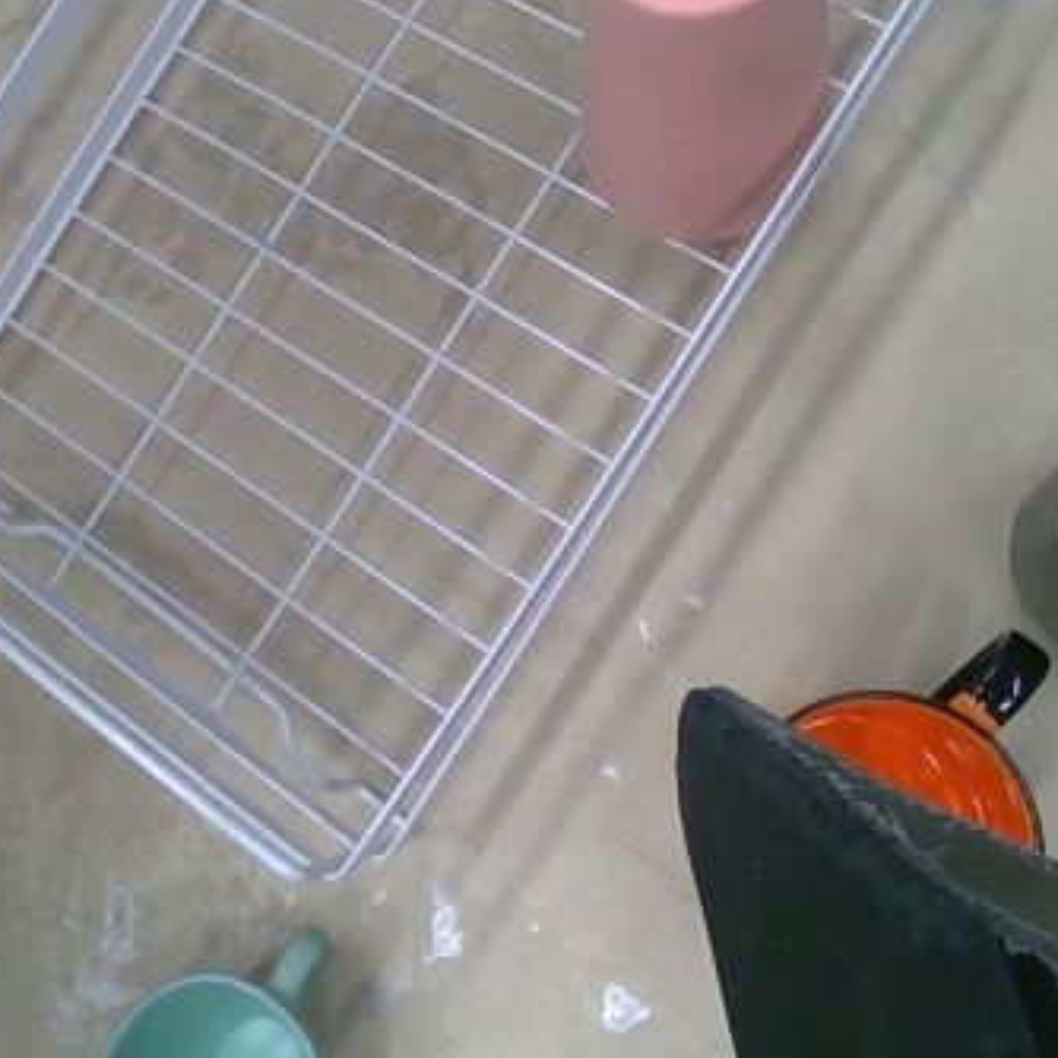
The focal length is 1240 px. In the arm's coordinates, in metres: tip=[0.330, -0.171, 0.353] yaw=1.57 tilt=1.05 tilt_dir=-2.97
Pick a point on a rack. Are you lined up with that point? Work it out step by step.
Rack: at (258, 438)
Spot straight below the gripper: (598, 744)
Gap right in the image ≈ -0.136 m
Gap up in the image ≈ 0.127 m
Image right, in the arm's axes = (cos(yaw), sin(yaw)) = (cos(1.57), sin(1.57)) = (0.001, 1.000)
Image up, in the arm's axes = (-sin(yaw), cos(yaw)) = (-1.000, 0.001)
Move = gap right × image right + gap up × image up = -0.136 × (0.001, 1.000) + 0.127 × (-1.000, 0.001) = (-0.127, -0.136) m
Target = tip + move = (0.330, -0.171) + (-0.127, -0.136) = (0.203, -0.307) m
Distance to move = √((-0.127)² + (-0.136)²) = 0.186 m
Lined up (within 0.02 m)? 0.186 ≥ 0.02, so no
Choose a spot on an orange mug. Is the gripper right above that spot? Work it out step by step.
Orange mug: at (926, 745)
Spot straight below the gripper: (598, 744)
Gap right in the image ≈ 0.105 m
Gap up in the image ≈ -0.002 m
Image right, in the arm's axes = (cos(yaw), sin(yaw)) = (cos(1.57), sin(1.57)) = (0.001, 1.000)
Image up, in the arm's axes = (-sin(yaw), cos(yaw)) = (-1.000, 0.001)
Move = gap right × image right + gap up × image up = 0.105 × (0.001, 1.000) + (-0.002) × (-1.000, 0.001) = (0.002, 0.105) m
Target = tip + move = (0.330, -0.171) + (0.002, 0.105) = (0.332, -0.066) m
Distance to move = √(0.002² + 0.105²) = 0.105 m
Lined up (within 0.02 m)? 0.105 ≥ 0.02, so no
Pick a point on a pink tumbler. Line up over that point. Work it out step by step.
Pink tumbler: at (711, 58)
Spot straight below the gripper: (598, 744)
Gap right in the image ≈ 0.054 m
Gap up in the image ≈ 0.182 m
Image right, in the arm's axes = (cos(yaw), sin(yaw)) = (cos(1.57), sin(1.57)) = (0.001, 1.000)
Image up, in the arm's axes = (-sin(yaw), cos(yaw)) = (-1.000, 0.001)
Move = gap right × image right + gap up × image up = 0.054 × (0.001, 1.000) + 0.182 × (-1.000, 0.001) = (-0.182, 0.054) m
Target = tip + move = (0.330, -0.171) + (-0.182, 0.054) = (0.148, -0.117) m
Distance to move = √((-0.182)² + 0.054²) = 0.190 m
Lined up already (within 0.02 m)? 0.190 ≥ 0.02, so no
